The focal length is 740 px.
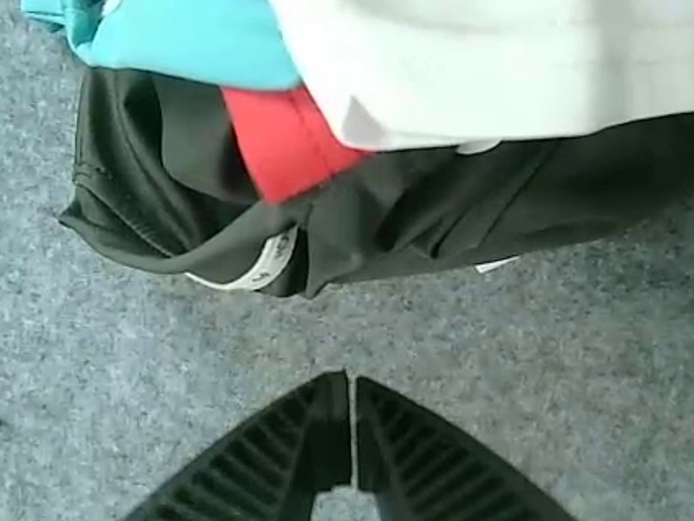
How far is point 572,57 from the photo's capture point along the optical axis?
0.353ft

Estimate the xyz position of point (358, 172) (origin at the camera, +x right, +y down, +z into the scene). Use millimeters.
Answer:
(2, -15, 125)

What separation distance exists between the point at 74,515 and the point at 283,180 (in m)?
0.202

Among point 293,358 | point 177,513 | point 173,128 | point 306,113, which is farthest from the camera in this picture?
point 293,358

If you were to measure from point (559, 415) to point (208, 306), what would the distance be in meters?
0.119

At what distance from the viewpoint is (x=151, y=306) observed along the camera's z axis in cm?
25.7

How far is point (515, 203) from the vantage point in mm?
196

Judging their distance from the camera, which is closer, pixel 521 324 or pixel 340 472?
pixel 340 472

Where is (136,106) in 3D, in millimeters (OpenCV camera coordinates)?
(-61, -45, 221)

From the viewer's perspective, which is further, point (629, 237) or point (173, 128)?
point (629, 237)

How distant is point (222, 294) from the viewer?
9.76 inches

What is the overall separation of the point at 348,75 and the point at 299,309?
0.144m

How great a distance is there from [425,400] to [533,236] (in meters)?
0.063

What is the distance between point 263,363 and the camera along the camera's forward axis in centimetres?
24.4

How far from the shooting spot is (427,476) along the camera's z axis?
4.03 inches

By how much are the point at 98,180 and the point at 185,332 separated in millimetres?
59

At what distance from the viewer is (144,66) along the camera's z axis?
0.156 metres

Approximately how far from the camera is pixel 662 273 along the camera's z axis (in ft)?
0.664

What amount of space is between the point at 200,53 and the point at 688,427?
16.3cm

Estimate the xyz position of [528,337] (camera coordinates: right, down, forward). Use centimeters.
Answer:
(5.4, 2.3, 21.6)

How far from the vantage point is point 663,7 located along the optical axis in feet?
0.410

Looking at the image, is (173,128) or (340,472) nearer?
(340,472)

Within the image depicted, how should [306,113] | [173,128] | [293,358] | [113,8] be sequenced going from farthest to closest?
1. [293,358]
2. [113,8]
3. [173,128]
4. [306,113]
